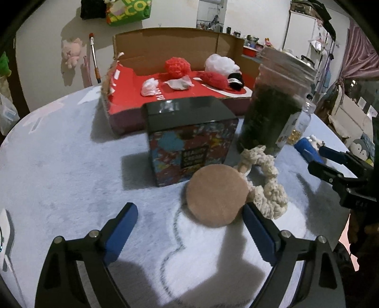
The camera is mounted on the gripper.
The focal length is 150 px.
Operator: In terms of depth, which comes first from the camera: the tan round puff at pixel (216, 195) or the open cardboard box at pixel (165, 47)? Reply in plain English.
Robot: Should be the tan round puff.
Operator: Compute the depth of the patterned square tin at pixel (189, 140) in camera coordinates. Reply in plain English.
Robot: I'd estimate 9.9 cm.
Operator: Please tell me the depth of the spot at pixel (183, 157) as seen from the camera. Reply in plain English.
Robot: The spot at pixel (183, 157) sits about 11.1 cm away.
